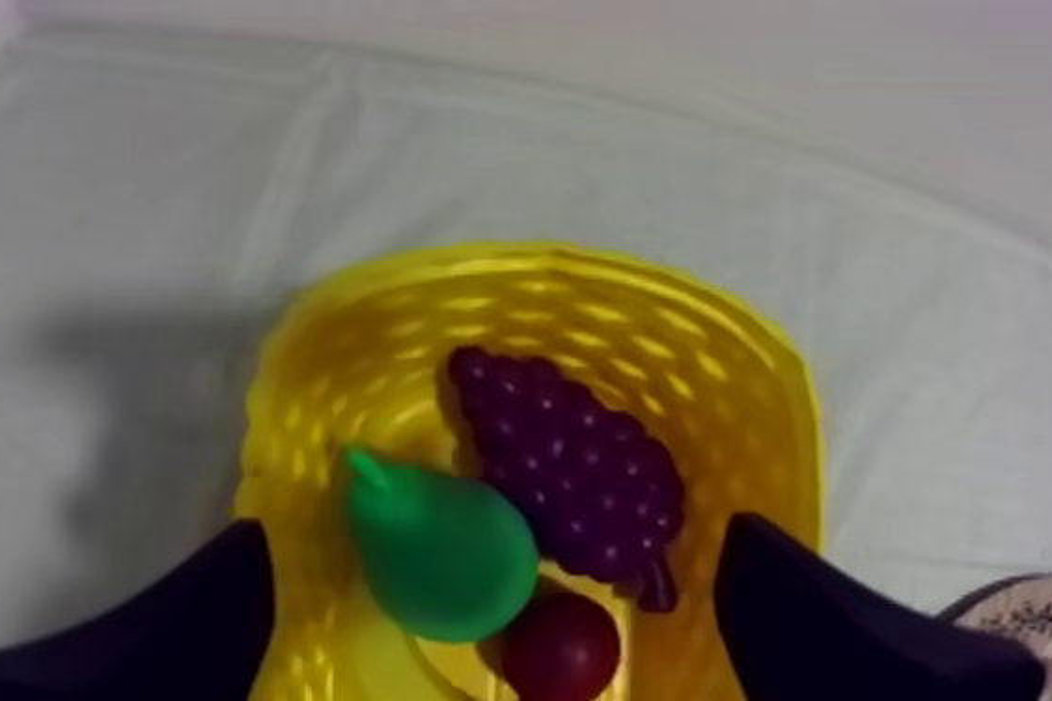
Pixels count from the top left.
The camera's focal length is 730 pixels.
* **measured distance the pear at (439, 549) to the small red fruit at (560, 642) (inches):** 2.3
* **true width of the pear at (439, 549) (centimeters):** 7.4
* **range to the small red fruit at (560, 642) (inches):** 10.2
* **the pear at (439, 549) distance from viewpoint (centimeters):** 26.3
